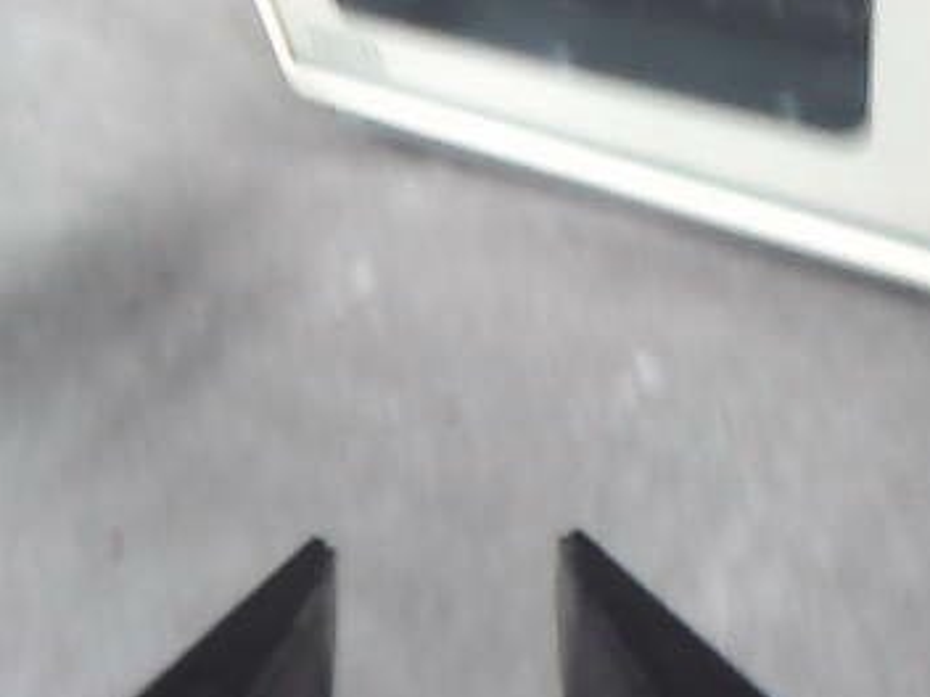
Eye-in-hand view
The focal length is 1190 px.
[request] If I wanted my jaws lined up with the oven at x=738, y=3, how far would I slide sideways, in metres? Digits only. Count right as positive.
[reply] +0.086
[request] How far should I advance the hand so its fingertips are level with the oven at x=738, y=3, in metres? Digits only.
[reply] 0.248
